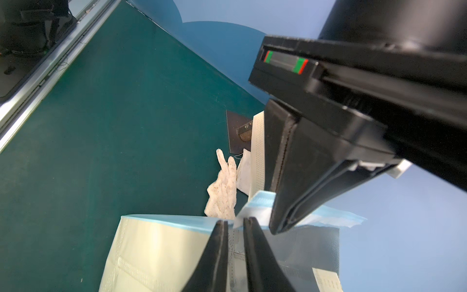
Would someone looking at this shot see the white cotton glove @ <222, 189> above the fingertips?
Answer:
yes
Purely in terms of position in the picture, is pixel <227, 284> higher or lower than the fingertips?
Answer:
lower
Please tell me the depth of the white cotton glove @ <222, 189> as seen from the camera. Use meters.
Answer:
0.436
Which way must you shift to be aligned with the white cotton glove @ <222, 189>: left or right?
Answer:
left
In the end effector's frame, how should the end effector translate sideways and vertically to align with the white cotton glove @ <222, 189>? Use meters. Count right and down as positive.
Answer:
(-0.030, 0.219)
